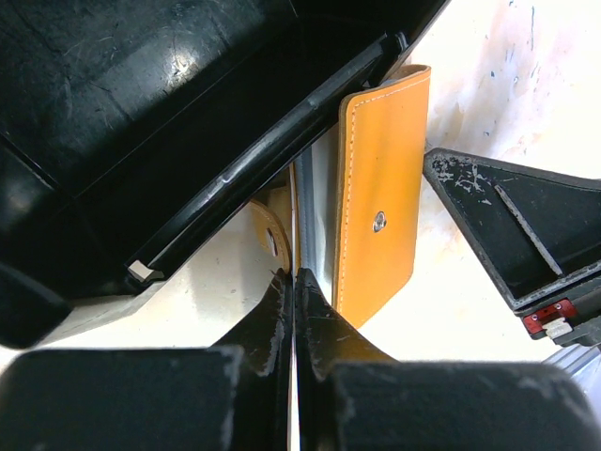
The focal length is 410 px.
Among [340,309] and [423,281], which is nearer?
[340,309]

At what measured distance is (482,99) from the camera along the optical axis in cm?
22.8

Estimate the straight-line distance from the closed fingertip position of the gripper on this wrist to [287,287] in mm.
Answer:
25

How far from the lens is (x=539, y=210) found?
0.180m

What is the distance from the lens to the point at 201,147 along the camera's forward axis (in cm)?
11.5

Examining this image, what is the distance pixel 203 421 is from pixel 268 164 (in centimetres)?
9.2

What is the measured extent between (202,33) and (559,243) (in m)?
0.167

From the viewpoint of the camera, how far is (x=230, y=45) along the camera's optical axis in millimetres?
134

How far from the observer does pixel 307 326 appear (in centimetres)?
9.2

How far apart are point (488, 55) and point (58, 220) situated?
218 millimetres

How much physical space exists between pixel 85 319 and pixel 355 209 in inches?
3.87

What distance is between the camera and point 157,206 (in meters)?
0.105

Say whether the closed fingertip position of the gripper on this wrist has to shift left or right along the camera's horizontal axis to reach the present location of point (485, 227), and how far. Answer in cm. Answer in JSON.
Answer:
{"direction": "right", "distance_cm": 8.7}

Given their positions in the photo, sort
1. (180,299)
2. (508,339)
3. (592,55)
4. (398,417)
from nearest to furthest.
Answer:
1. (398,417)
2. (180,299)
3. (592,55)
4. (508,339)

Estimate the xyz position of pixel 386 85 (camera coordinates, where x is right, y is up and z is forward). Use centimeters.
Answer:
(2.9, 4.7, 13.6)

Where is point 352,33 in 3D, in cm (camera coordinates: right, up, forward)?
(1.6, 5.8, 12.3)

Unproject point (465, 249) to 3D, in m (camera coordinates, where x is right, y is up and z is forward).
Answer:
(0.112, -0.016, 0.278)

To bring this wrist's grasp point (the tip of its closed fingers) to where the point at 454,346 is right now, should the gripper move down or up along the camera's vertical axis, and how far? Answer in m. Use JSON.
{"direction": "down", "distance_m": 0.076}

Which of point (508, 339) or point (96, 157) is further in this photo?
point (508, 339)

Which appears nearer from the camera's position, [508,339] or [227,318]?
[227,318]

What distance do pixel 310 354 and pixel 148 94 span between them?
0.310ft

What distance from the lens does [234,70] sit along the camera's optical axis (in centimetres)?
13.7

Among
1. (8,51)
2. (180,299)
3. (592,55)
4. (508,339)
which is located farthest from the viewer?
(508,339)

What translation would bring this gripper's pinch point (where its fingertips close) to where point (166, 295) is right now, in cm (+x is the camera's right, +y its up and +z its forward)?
(-5.0, -0.8, 0.7)

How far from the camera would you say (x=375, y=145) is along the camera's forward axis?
0.142 metres

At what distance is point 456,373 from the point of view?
33 millimetres

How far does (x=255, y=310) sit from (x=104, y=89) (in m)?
0.078
